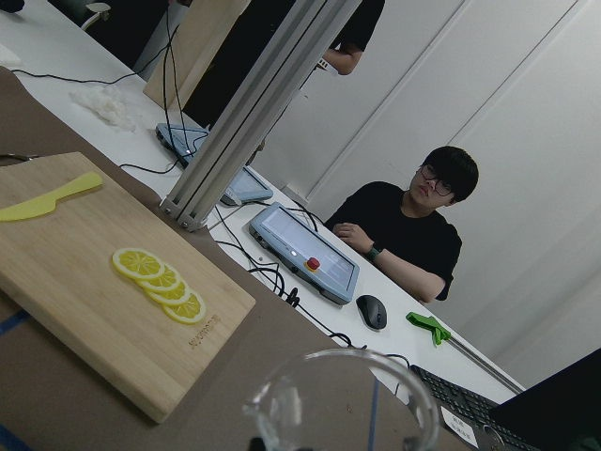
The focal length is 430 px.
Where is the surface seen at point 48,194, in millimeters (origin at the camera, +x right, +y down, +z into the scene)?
(-292, -34, 500)

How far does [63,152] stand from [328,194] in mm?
2011

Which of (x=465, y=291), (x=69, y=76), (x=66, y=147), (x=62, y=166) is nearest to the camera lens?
(x=62, y=166)

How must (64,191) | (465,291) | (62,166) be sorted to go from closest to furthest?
(64,191)
(62,166)
(465,291)

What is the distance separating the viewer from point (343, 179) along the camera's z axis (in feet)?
8.277

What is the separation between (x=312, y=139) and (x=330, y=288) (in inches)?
64.21

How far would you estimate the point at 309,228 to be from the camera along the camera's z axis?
1171 mm

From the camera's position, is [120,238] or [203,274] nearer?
[120,238]

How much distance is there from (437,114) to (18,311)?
7.428 feet

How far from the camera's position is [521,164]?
2.308 metres

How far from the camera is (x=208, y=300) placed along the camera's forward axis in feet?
1.773

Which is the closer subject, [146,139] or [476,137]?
[146,139]

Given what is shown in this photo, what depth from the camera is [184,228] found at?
0.645 metres

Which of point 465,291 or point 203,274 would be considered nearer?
point 203,274

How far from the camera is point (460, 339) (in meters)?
1.324

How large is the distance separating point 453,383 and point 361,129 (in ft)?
5.422

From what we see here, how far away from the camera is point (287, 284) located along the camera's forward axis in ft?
3.092

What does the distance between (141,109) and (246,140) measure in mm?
701

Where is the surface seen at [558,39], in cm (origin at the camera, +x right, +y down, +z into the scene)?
(125.1, -89.8, 210.8)

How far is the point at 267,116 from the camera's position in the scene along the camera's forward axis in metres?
0.578

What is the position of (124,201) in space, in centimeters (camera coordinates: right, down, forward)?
(-23.9, -3.0, 58.5)

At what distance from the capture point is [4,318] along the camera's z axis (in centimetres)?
37.7

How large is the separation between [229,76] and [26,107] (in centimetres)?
96.7
